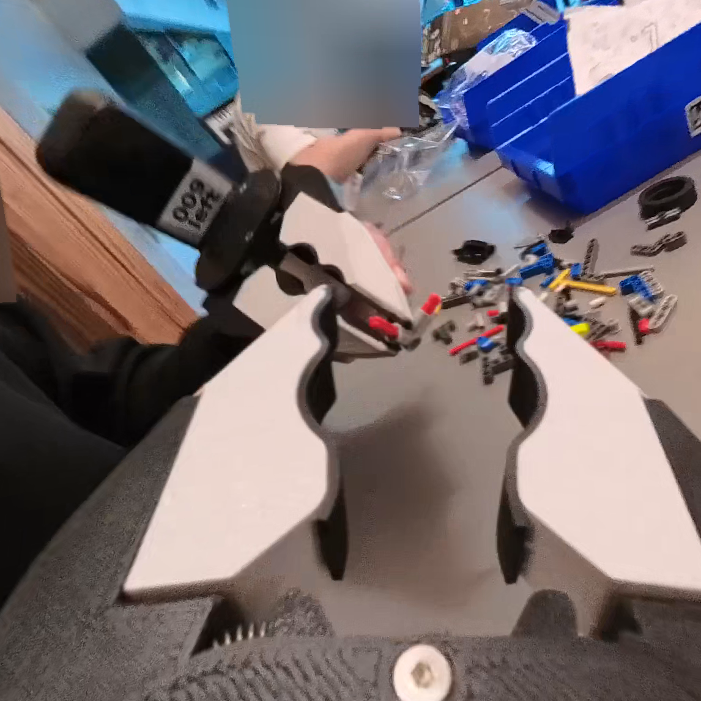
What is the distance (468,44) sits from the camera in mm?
1474

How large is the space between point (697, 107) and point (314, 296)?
0.45 meters

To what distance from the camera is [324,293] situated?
0.414 ft

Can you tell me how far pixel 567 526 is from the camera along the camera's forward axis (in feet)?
0.21

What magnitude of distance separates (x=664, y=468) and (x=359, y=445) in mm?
317

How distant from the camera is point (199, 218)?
0.28 metres

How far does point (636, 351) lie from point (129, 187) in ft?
0.94

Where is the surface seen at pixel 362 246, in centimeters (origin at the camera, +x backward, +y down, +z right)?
(-20.0, -4.2, 0.6)

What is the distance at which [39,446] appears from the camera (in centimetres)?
27.1

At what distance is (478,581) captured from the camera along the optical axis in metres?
0.23

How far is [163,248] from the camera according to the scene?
433.3cm

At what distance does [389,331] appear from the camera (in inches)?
6.71

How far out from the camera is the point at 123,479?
8.2cm

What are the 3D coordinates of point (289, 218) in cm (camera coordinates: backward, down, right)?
(-23.9, -6.3, -2.7)

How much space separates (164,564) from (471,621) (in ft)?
0.64

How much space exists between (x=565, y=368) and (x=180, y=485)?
0.07 meters

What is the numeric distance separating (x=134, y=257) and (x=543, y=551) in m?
0.95

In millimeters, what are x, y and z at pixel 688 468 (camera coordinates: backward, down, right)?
(-71, 19, 53)
